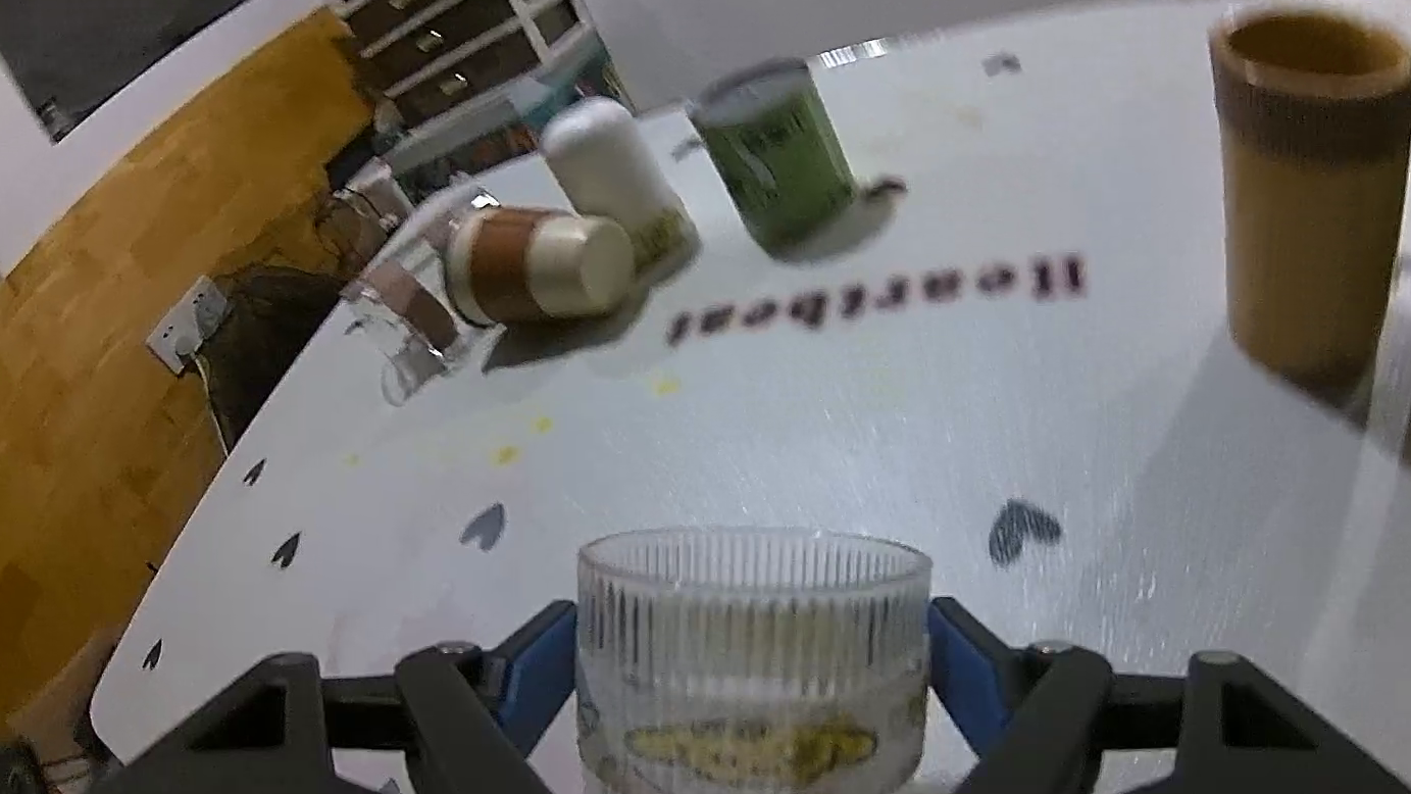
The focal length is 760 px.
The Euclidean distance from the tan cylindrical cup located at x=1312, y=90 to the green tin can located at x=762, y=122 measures 266 millimeters.
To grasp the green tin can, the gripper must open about 65 millimeters.
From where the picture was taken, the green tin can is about 362 millimeters away.
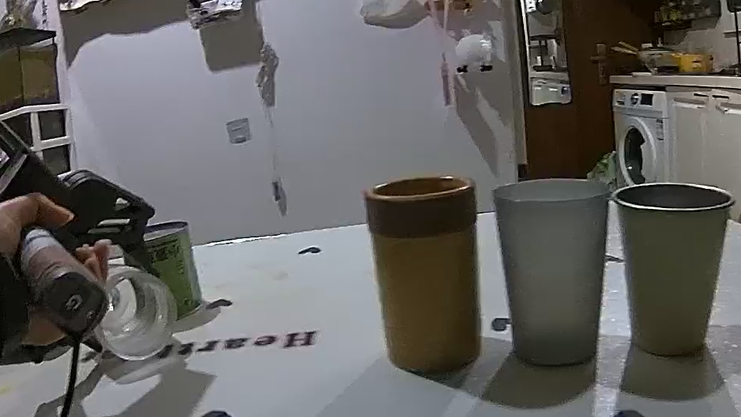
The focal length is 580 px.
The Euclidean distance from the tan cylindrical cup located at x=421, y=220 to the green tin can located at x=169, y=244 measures 272 millimeters.
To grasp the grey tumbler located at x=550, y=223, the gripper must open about 61 millimeters.
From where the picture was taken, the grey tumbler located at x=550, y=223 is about 323 millimeters away.
